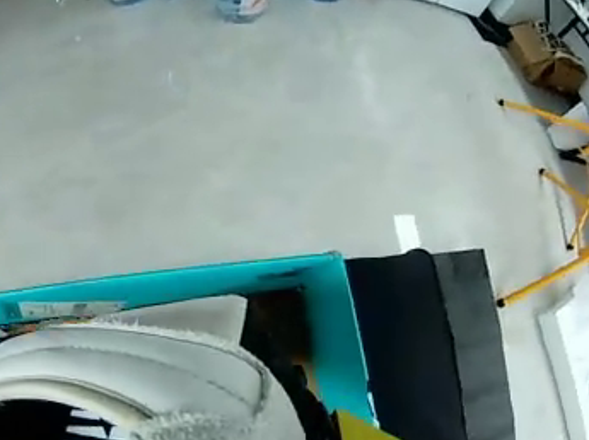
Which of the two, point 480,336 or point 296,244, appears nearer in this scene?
point 480,336

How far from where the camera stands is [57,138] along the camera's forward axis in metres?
1.274

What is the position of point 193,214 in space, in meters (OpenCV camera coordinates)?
(-0.360, -0.028, 1.257)

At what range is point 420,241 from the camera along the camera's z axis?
1.390m

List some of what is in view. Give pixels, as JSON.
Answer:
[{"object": "shoe", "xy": [128, 439]}]

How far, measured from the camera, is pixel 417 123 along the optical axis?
5.369ft

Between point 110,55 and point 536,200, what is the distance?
233.4cm

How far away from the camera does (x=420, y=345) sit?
431 mm

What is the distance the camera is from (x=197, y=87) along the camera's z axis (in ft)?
4.855

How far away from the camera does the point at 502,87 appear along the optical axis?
1.966 metres

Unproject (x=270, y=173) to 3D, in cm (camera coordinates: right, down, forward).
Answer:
(-9.2, -18.2, 137.6)

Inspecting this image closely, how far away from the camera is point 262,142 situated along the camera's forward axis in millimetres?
1424

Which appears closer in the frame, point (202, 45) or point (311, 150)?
point (311, 150)

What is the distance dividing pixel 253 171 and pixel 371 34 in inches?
46.33

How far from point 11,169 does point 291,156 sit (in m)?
1.222

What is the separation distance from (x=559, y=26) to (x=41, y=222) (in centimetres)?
363.3

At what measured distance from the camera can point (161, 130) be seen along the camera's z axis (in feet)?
4.486

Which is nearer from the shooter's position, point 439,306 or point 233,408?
point 233,408
